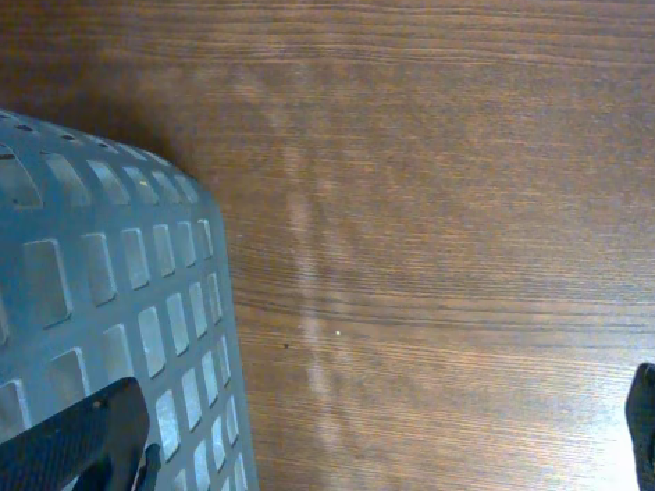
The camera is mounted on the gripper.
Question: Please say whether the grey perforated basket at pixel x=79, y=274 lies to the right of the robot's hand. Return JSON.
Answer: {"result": false}

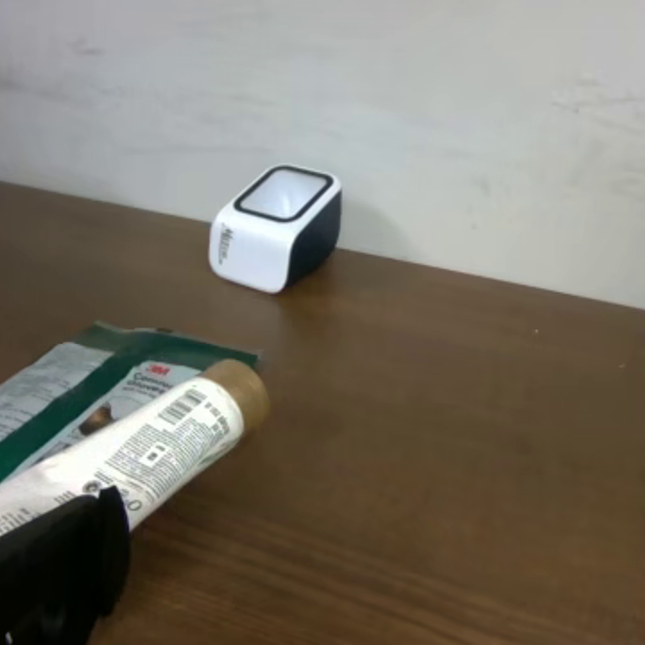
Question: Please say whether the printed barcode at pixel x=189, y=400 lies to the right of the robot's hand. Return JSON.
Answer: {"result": false}

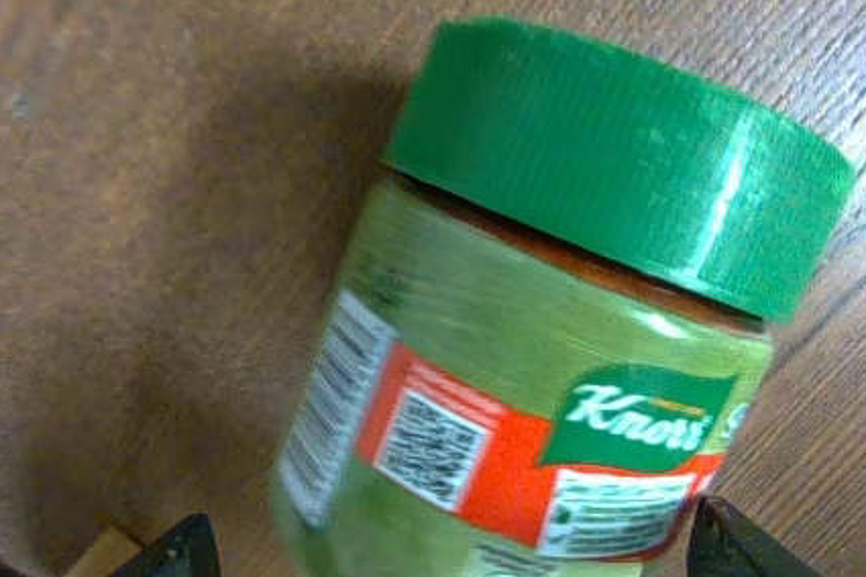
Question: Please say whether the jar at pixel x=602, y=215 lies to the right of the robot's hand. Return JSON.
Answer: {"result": true}

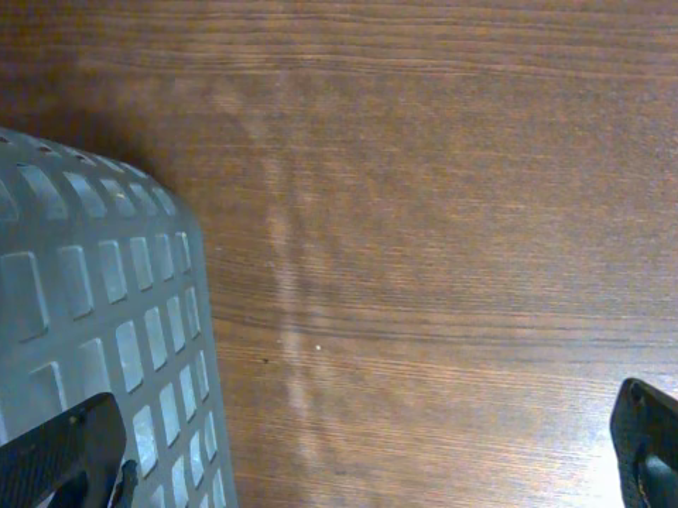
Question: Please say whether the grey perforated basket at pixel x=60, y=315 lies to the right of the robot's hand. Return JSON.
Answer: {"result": false}

